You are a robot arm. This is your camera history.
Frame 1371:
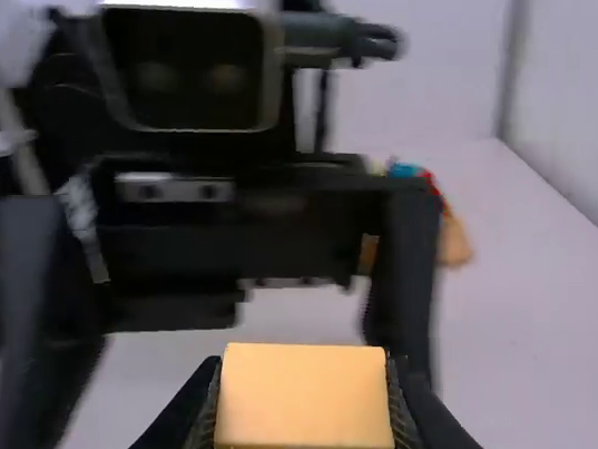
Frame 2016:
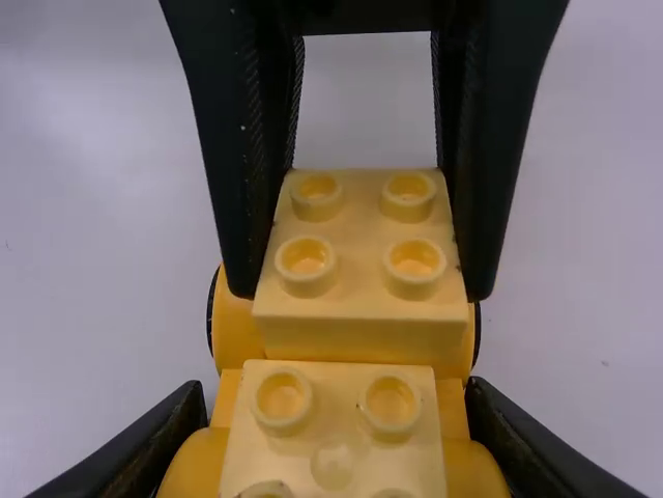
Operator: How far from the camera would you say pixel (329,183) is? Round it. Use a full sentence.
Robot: The distance between the lens and pixel (329,183) is 3 in.
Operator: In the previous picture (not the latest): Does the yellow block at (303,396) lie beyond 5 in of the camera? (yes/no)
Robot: no
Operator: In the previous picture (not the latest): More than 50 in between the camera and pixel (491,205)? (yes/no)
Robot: no
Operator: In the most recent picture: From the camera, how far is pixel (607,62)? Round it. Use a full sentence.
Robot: Pixel (607,62) lies at roughly 8 in from the camera.
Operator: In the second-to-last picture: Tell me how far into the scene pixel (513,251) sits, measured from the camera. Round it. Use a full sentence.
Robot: The z-distance from the camera to pixel (513,251) is 20 in.
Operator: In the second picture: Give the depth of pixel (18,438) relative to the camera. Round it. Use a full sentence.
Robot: The camera sees pixel (18,438) at a depth of 4 in.
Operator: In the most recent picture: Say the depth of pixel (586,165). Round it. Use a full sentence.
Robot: The range from the camera to pixel (586,165) is 6 in.
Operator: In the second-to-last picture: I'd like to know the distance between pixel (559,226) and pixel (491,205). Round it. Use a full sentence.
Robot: distance from pixel (559,226) to pixel (491,205) is roughly 3 in
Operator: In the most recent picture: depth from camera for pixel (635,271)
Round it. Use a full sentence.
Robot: The camera depth at pixel (635,271) is 5 in.
